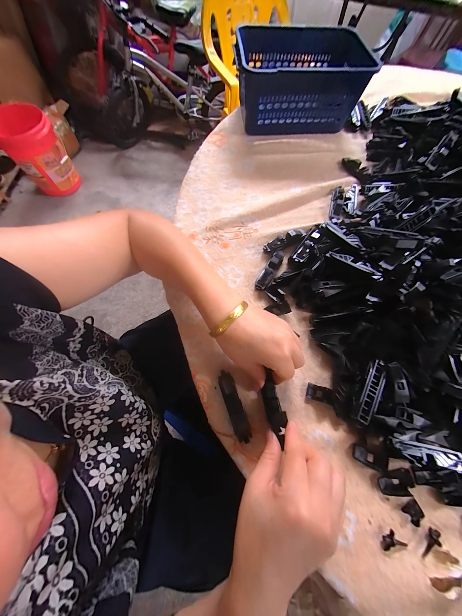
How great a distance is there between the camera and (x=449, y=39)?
145.5cm

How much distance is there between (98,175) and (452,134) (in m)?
1.849

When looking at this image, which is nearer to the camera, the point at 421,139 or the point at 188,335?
the point at 188,335

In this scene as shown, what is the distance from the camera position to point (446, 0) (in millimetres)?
1028

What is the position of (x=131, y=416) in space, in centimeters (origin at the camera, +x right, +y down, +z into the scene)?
(-13.6, 14.8, 26.8)

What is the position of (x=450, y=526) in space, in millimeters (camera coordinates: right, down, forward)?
(233, 232, 208)

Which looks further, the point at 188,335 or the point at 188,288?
the point at 188,335

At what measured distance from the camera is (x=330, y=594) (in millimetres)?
468

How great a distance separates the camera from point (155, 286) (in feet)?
3.673

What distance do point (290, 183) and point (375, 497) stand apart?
0.487 meters

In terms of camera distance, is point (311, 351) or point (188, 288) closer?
point (188, 288)

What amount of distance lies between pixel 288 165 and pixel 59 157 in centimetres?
135.2

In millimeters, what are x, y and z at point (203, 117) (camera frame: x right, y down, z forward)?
(-200, -1403, 1443)

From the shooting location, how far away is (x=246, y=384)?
24.9 cm

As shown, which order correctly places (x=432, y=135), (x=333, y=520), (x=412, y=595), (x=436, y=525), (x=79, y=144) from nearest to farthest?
(x=333, y=520) < (x=412, y=595) < (x=436, y=525) < (x=432, y=135) < (x=79, y=144)

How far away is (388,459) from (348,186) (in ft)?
1.458

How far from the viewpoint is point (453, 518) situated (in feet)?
0.688

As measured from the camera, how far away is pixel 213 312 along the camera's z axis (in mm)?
204

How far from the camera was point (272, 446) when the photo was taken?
20.8 centimetres

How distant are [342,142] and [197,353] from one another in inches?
21.41

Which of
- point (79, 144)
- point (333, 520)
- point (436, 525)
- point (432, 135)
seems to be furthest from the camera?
point (79, 144)

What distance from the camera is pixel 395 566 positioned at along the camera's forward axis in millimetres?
197

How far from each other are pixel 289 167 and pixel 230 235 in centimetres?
22.4
